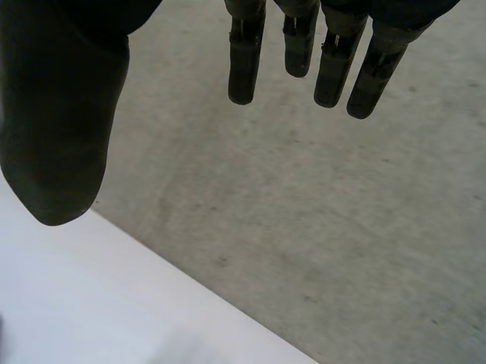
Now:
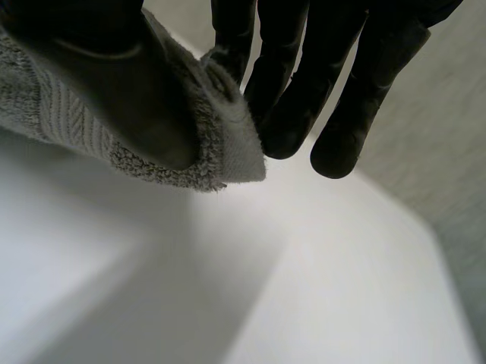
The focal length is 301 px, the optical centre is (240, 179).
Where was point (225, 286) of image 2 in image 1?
out of view
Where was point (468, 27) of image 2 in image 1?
[366, 217]
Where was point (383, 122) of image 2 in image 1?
[313, 299]
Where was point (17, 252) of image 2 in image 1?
out of view
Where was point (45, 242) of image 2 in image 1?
out of view
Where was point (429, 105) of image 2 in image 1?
[351, 282]
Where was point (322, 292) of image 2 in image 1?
out of view
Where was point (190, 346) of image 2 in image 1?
out of view
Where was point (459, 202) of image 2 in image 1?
out of view
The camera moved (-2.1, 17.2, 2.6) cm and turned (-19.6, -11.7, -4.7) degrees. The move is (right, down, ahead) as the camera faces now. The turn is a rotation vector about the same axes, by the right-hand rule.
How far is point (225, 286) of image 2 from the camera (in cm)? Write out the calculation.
Match in image 1: out of view, so can't triangulate
Depth ≈ 24.3 cm
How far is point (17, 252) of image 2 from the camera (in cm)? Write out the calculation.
Match in image 1: out of view, so can't triangulate
Depth ≈ 17.4 cm
